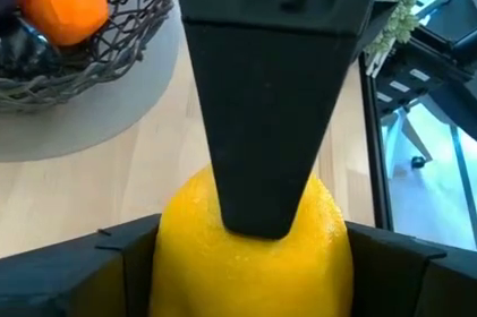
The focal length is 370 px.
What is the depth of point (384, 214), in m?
0.474
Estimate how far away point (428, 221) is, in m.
1.806
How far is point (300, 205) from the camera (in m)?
0.085
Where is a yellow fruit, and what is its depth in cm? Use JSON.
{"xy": [250, 300], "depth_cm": 7.3}
